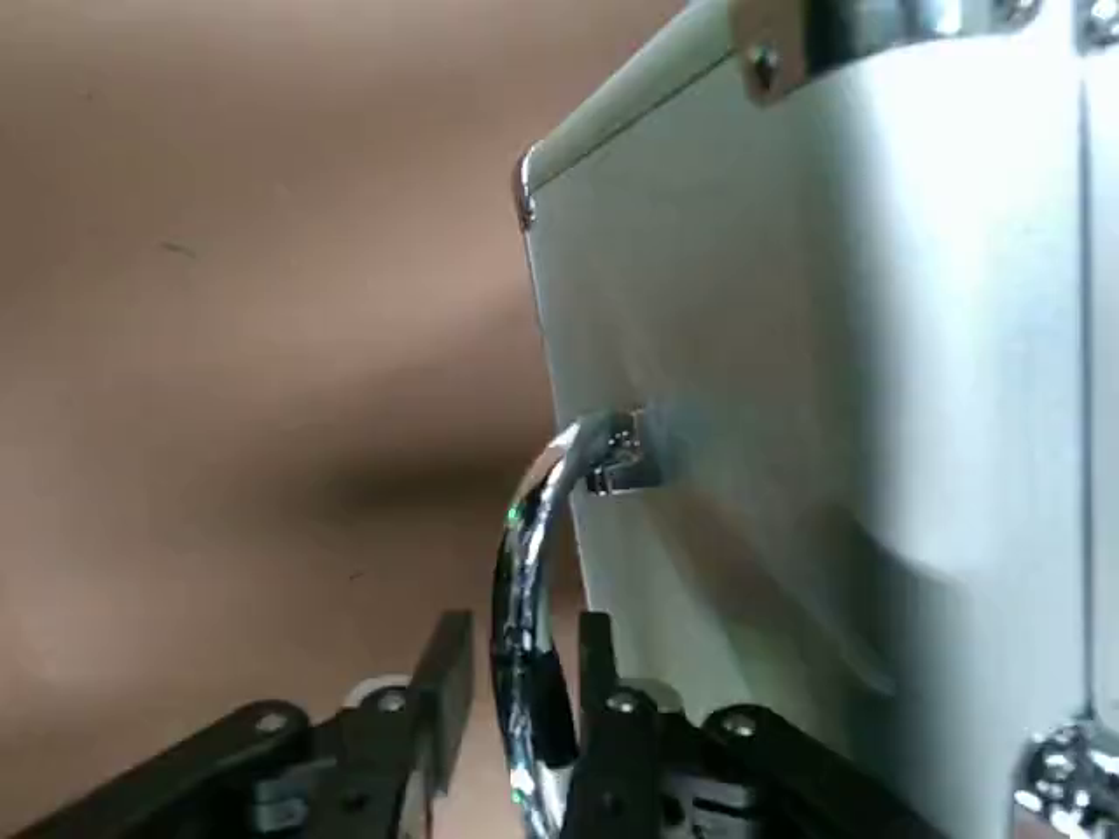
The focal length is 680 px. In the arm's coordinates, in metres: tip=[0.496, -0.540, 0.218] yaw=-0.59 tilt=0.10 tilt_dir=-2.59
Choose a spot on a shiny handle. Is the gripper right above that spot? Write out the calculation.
Shiny handle: at (518, 596)
Spot straight below the gripper: (526, 649)
Offset right in the picture ≈ 0.000 m
Offset up in the picture ≈ 0.017 m
Picture right, in the arm's axes = (cos(yaw), sin(yaw)) = (cos(-0.59), sin(-0.59)) = (0.831, -0.556)
Picture up, in the arm's axes = (-sin(yaw), cos(yaw)) = (0.556, 0.831)
Move = offset right × picture right + offset up × picture up = 0.000 × (0.831, -0.556) + 0.017 × (0.556, 0.831) = (0.009, 0.014) m
Target = tip + move = (0.496, -0.540) + (0.009, 0.014) = (0.505, -0.526) m
Distance to move = √(0.009² + 0.014²) = 0.017 m
Lined up (within 0.02 m)? 0.017 < 0.02, so yes
